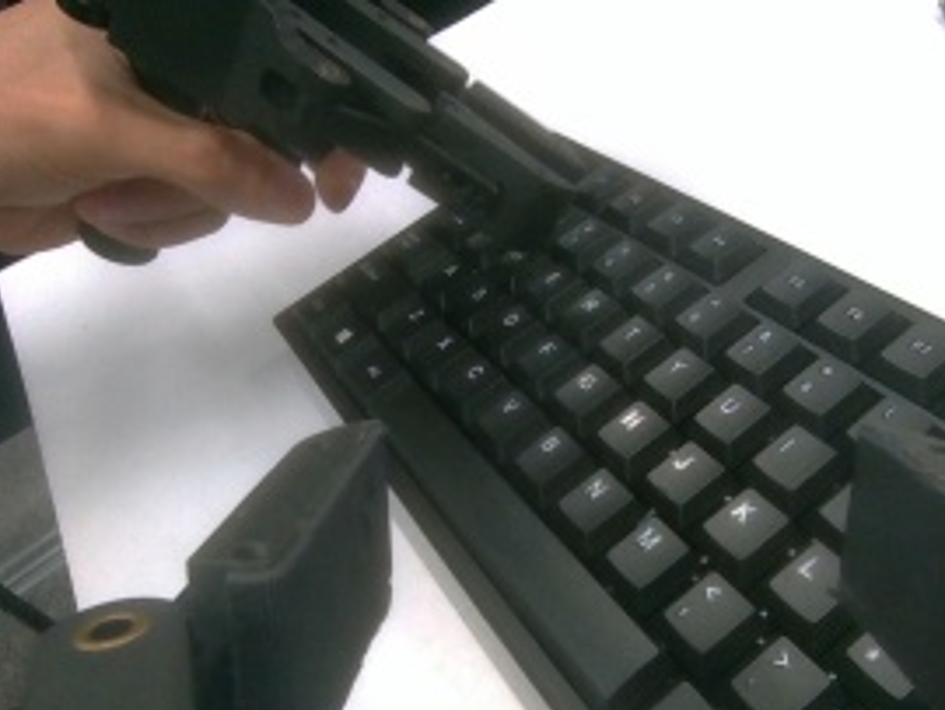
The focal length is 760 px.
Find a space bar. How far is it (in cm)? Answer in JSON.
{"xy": [603, 652], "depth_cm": 15.2}
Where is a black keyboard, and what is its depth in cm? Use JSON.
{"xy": [624, 382], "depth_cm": 20.0}
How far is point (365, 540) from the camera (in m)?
0.089
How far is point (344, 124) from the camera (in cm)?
18.1
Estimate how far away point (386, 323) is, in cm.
24.3
